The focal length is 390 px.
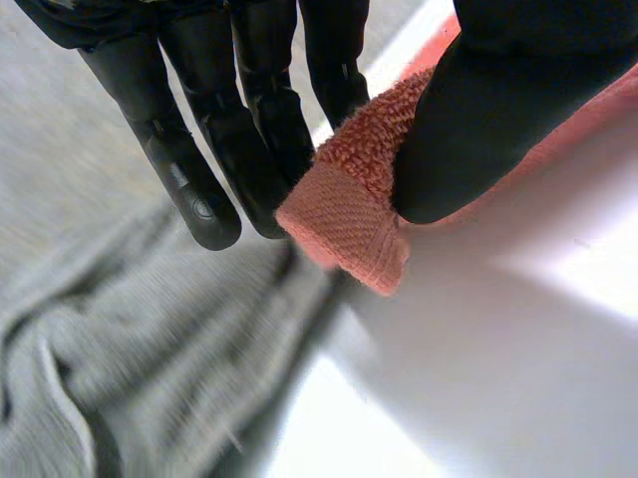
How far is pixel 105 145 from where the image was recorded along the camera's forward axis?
55.0cm

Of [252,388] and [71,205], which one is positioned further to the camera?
[71,205]

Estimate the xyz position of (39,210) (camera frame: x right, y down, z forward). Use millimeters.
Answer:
(-392, -44, 542)

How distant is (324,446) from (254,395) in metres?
0.04

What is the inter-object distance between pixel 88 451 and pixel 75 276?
0.431ft

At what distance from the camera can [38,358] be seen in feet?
0.70

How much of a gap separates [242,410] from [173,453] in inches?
1.43

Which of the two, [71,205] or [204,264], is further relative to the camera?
[71,205]

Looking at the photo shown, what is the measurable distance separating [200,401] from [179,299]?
55 millimetres

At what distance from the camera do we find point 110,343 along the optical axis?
0.674 feet

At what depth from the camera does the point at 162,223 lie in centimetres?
28.6

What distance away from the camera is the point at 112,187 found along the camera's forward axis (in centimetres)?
56.5

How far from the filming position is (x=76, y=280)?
0.27m

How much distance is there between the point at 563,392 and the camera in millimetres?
147

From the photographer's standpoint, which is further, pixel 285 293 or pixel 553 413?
pixel 285 293

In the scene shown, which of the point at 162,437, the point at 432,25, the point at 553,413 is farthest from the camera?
the point at 432,25

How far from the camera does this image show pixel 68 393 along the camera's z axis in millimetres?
201

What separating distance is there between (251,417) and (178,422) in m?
0.04

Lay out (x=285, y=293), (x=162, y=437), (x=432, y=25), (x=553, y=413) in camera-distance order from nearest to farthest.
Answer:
(x=553, y=413), (x=162, y=437), (x=285, y=293), (x=432, y=25)

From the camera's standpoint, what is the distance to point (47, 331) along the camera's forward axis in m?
0.22

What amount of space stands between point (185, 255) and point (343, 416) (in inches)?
5.04

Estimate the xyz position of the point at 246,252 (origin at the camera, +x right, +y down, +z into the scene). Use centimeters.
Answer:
(-4.3, 0.6, 23.2)

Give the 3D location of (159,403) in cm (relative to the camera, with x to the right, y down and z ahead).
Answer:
(-8.1, 8.2, 19.8)
